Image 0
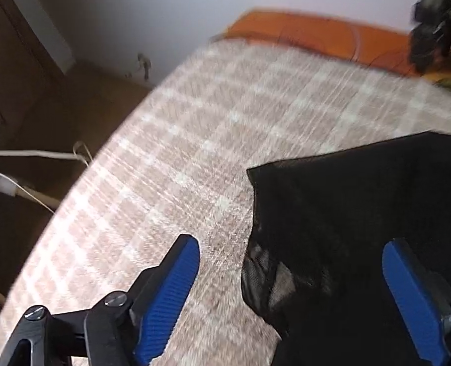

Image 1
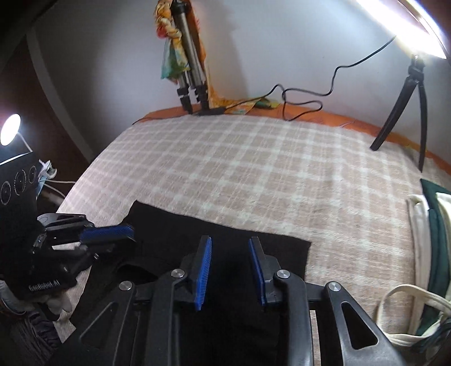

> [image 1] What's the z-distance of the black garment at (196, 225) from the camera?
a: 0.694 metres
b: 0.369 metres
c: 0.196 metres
c
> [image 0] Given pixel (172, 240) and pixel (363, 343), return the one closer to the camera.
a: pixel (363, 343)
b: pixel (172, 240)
a
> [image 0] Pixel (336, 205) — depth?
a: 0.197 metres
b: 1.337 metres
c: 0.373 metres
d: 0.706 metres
a
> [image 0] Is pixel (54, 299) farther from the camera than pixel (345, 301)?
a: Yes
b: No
a
